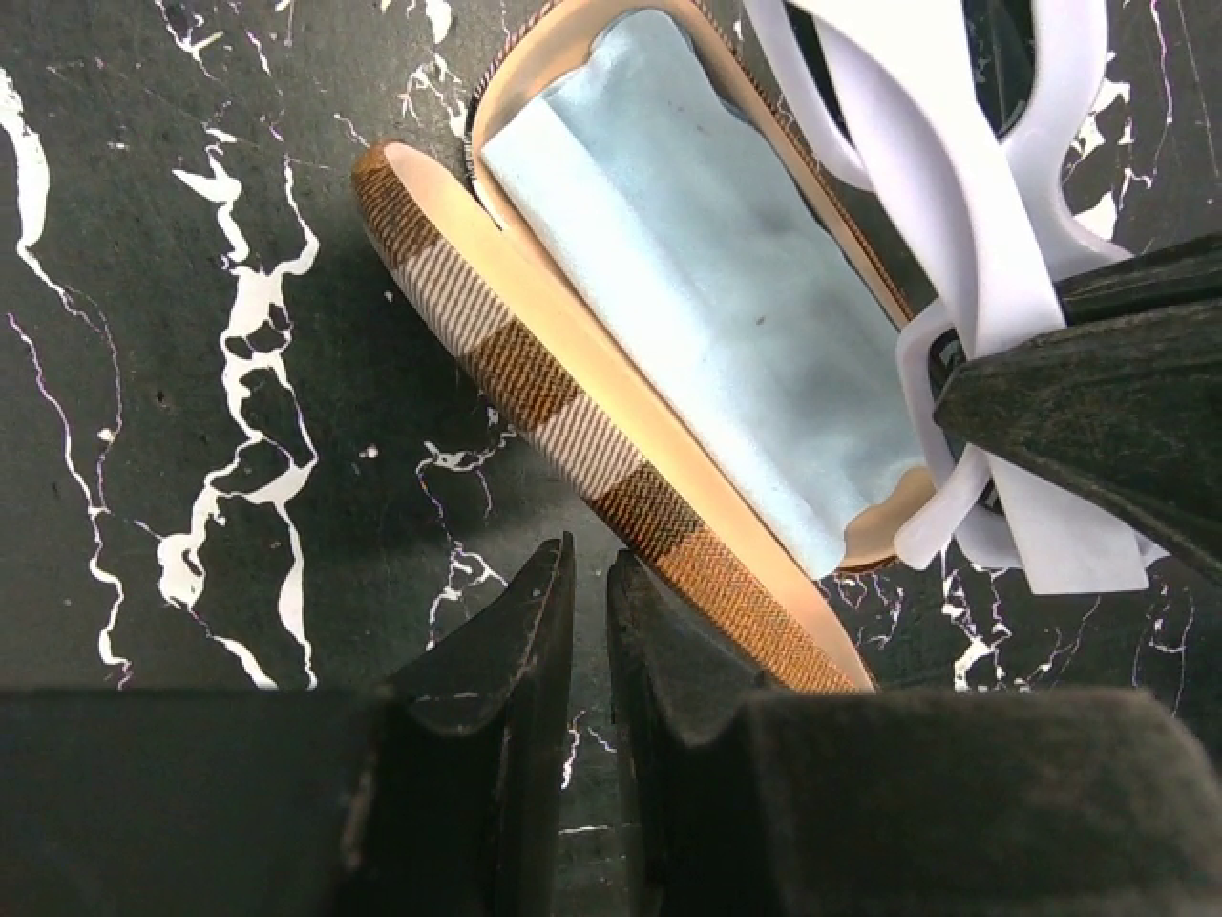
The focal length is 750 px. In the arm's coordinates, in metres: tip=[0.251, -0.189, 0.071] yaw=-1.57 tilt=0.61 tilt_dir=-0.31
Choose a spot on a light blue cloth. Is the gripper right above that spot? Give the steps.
Light blue cloth: pixel (655, 195)
Where the gripper would land: (548, 474)
Offset right in the picture ≈ 0.027 m
Offset up in the picture ≈ 0.071 m
Picture right, in the arm's axes = (cos(yaw), sin(yaw)) = (cos(-1.57), sin(-1.57)) = (0.001, -1.000)
Picture up, in the arm's axes = (-sin(yaw), cos(yaw)) = (1.000, 0.001)
Move = offset right × picture right + offset up × picture up = 0.027 × (0.001, -1.000) + 0.071 × (1.000, 0.001) = (0.071, -0.027) m
Goal = tip + move = (0.251, -0.189) + (0.071, -0.027) = (0.322, -0.216) m
Distance to move = √(0.071² + (-0.027)²) = 0.076 m
Lined up (within 0.02 m)? 0.076 ≥ 0.02, so no
